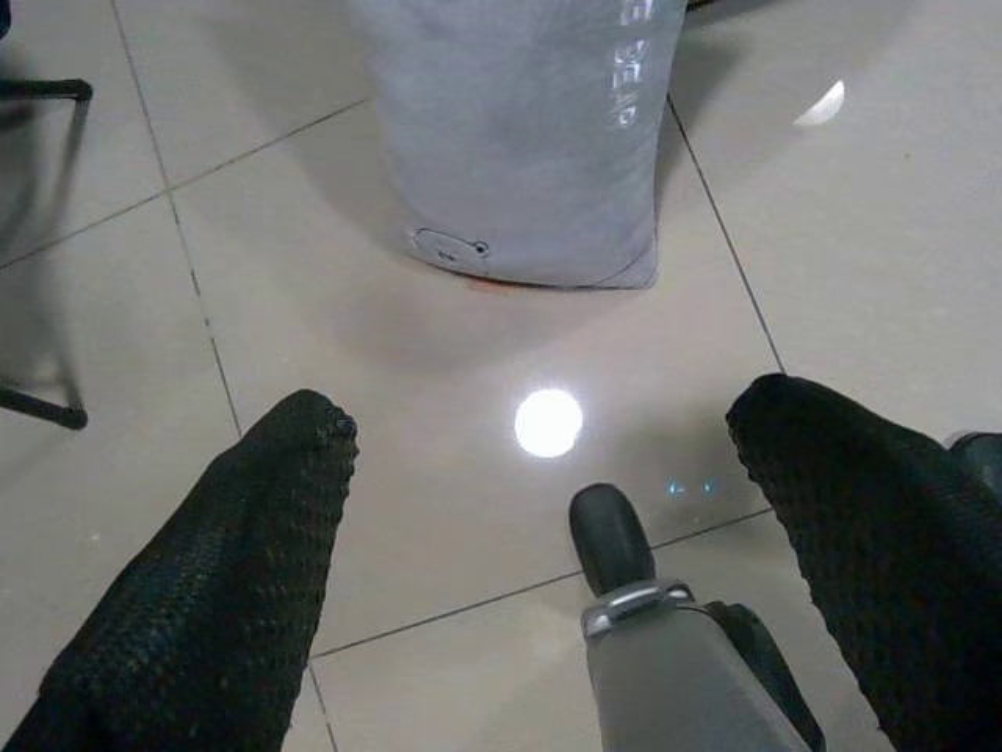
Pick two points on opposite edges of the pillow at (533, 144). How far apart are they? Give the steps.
Real size: about 22.7 cm
Endpoints: (385, 144), (658, 144)
Size in pixels = 658 - 385 = 273 px
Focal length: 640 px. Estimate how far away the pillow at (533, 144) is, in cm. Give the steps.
Distance from the camera = focal length * real size / size in pixels = 640 * 22.7 / 273 = 53.2 cm
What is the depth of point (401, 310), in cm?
69.8
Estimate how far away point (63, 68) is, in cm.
84.2
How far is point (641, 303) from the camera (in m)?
0.65
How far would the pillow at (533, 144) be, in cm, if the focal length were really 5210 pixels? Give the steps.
Distance from the camera = focal length * real size / size in pixels = 5210 * 22.7 / 273 = 433.2 cm
